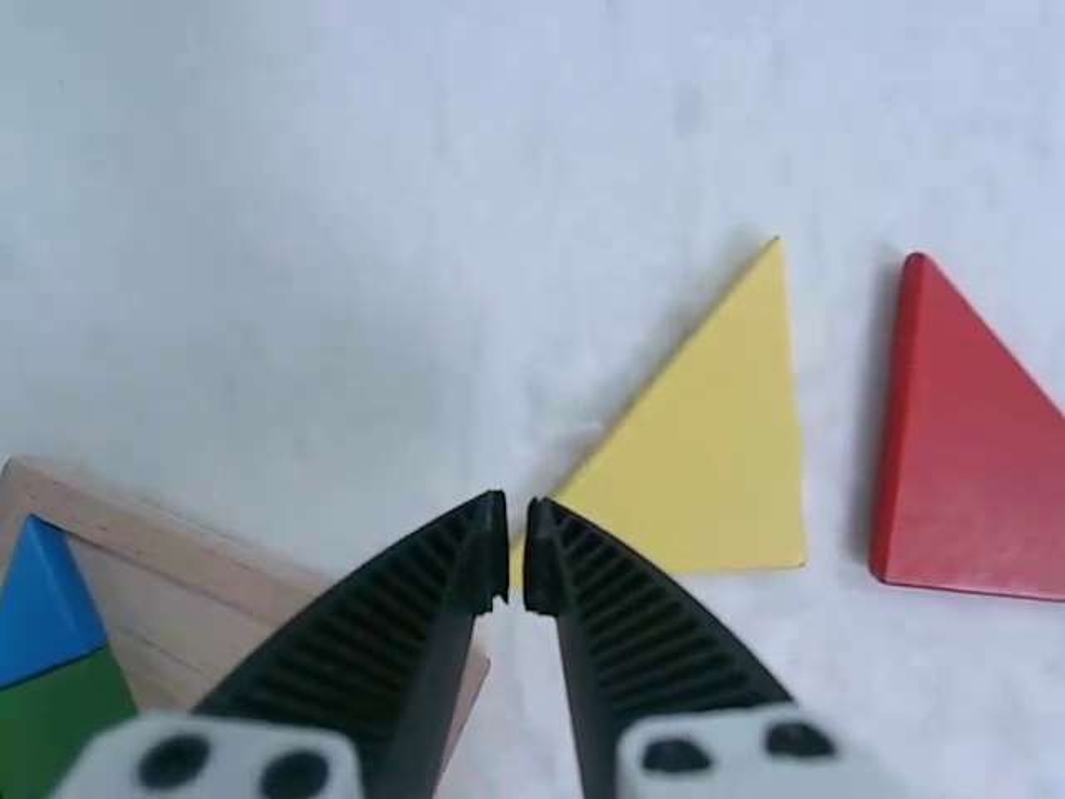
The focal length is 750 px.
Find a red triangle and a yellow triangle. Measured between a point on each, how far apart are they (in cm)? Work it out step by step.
Red triangle: at (965, 451), depth ~ 15.5 cm
Yellow triangle: at (716, 451), depth ~ 16.4 cm
Offset in the image plane ~ 4.9 cm
Depth offset = 16.4 - 15.5 = 0.9 cm
Total distance = sqrt(offset in the image plane**2 + depth offset**2) = sqrt(4.9**2 + 0.9**2) = 5.0 cm
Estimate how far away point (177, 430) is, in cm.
18.7
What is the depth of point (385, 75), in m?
0.172
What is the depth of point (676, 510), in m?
0.166
